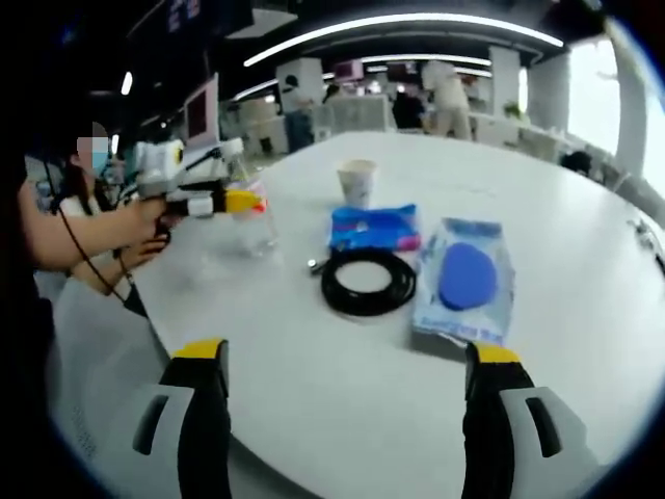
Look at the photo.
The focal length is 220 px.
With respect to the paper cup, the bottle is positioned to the left in the frame.
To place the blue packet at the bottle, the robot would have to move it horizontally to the left in the image.
